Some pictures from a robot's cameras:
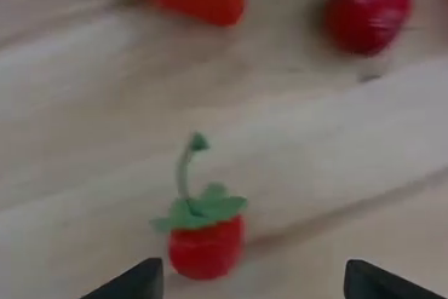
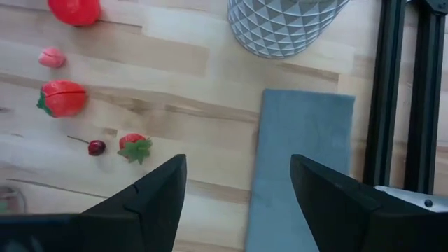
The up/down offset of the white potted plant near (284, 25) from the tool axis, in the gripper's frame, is 2.7 in up.
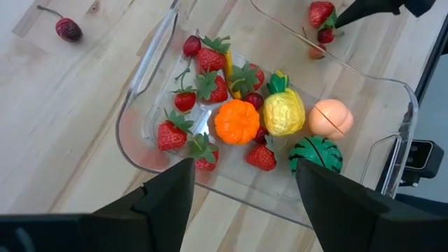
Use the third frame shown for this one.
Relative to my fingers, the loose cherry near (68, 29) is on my left.
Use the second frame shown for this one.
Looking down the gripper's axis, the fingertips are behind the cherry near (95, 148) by 6.0 in.
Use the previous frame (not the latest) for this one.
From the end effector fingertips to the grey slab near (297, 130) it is 7.8 in.
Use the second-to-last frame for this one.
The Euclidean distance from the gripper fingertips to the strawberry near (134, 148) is 7.6 in.
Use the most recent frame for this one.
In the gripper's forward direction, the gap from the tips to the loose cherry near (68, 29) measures 5.8 in.
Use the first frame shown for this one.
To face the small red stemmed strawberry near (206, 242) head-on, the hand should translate 0.6 in left and 0.2 in up.
